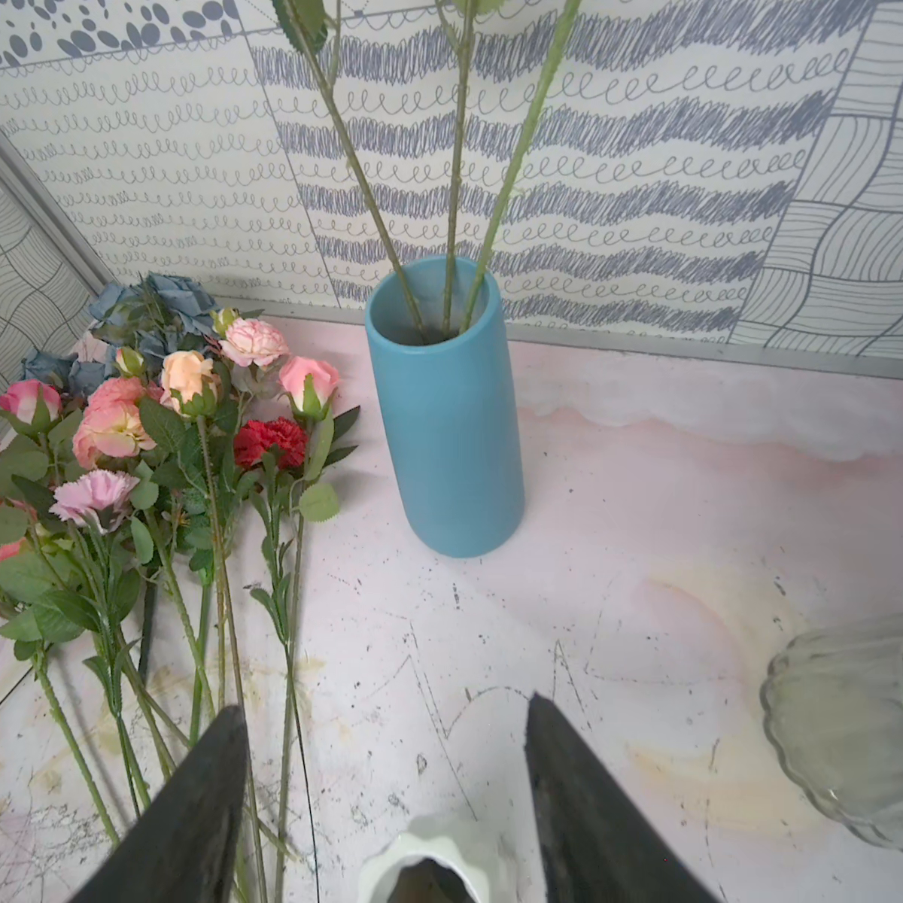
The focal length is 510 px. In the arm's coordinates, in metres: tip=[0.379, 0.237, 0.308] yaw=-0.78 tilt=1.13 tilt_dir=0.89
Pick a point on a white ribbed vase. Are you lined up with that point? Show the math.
White ribbed vase: pixel (436, 849)
Spot straight below the gripper: (477, 822)
Gap right in the image ~ -0.004 m
Gap up in the image ~ -0.016 m
Image right, in the arm's axes = (cos(yaw), sin(yaw)) = (cos(-0.78), sin(-0.78)) = (0.711, -0.703)
Image up, in the arm's axes = (-sin(yaw), cos(yaw)) = (0.703, 0.711)
Move = gap right * image right + gap up * image up = -0.004 * (0.711, -0.703) + (-0.016) * (0.703, 0.711) = (-0.014, -0.009) m
Goal = tip + move = (0.379, 0.237) + (-0.014, -0.009) = (0.365, 0.228) m
Distance to move = sqrt((-0.014)**2 + (-0.009)**2) = 0.017 m
Lined up (within 0.02 m)? 0.017 < 0.02, so yes
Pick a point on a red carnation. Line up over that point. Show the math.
Red carnation: pixel (271, 442)
Spot straight below the gripper: (477, 822)
Gap right in the image ~ -0.147 m
Gap up in the image ~ 0.254 m
Image right, in the arm's axes = (cos(yaw), sin(yaw)) = (cos(-0.78), sin(-0.78)) = (0.711, -0.703)
Image up, in the arm's axes = (-sin(yaw), cos(yaw)) = (0.703, 0.711)
Move = gap right * image right + gap up * image up = -0.147 * (0.711, -0.703) + 0.254 * (0.703, 0.711) = (0.074, 0.284) m
Goal = tip + move = (0.379, 0.237) + (0.074, 0.284) = (0.453, 0.521) m
Distance to move = sqrt(0.074**2 + 0.284**2) = 0.293 m
Lined up before moving (within 0.02 m)? 0.293 >= 0.02, so no
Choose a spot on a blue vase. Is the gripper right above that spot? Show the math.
Blue vase: pixel (444, 423)
Spot straight below the gripper: (477, 822)
Gap right in the image ~ 0.011 m (measured in the arm's xy plane; from this camera angle, the point appears left of the landing spot)
Gap up in the image ~ 0.159 m
Image right, in the arm's axes = (cos(yaw), sin(yaw)) = (cos(-0.78), sin(-0.78)) = (0.711, -0.703)
Image up, in the arm's axes = (-sin(yaw), cos(yaw)) = (0.703, 0.711)
Move = gap right * image right + gap up * image up = 0.011 * (0.711, -0.703) + 0.159 * (0.703, 0.711) = (0.120, 0.105) m
Goal = tip + move = (0.379, 0.237) + (0.120, 0.105) = (0.499, 0.342) m
Distance to move = sqrt(0.120**2 + 0.105**2) = 0.159 m
Lined up (within 0.02 m)? 0.159 >= 0.02, so no
